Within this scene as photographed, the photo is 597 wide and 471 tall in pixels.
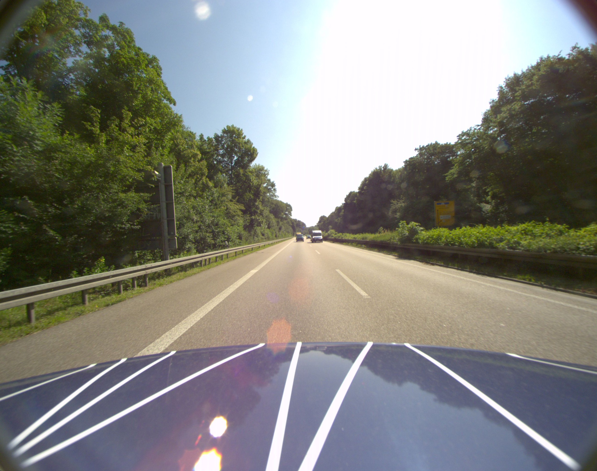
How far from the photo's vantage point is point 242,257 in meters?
17.3

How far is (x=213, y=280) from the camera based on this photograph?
27.2ft

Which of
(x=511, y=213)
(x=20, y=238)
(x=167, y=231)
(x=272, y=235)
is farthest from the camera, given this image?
(x=272, y=235)

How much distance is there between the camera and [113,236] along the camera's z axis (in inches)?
300

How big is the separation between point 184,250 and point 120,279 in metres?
7.25

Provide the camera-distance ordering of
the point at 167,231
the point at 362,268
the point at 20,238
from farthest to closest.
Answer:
the point at 362,268 → the point at 167,231 → the point at 20,238

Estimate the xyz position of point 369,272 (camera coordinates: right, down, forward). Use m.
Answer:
(2.92, 1.45, 8.76)

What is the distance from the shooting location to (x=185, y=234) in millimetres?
12802

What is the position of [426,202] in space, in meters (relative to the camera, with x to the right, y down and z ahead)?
(24.99, -6.99, 41.24)

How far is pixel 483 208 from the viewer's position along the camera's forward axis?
96.0ft

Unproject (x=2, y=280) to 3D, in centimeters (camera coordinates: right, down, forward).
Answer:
(-867, 125, 611)

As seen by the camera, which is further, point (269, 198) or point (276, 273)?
point (269, 198)

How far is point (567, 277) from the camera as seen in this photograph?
19.6ft

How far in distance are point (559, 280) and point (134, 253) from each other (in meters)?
14.4

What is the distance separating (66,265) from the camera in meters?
6.32

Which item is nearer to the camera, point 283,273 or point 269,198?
point 283,273

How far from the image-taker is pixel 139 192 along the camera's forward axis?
27.7 feet

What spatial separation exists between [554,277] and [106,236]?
44.7 feet

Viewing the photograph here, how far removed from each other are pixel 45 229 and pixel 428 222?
45926mm

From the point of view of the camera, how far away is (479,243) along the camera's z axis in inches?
311

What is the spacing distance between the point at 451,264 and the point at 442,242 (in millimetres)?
1093

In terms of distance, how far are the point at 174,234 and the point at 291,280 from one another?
17.6 feet

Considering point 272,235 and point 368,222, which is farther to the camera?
point 368,222
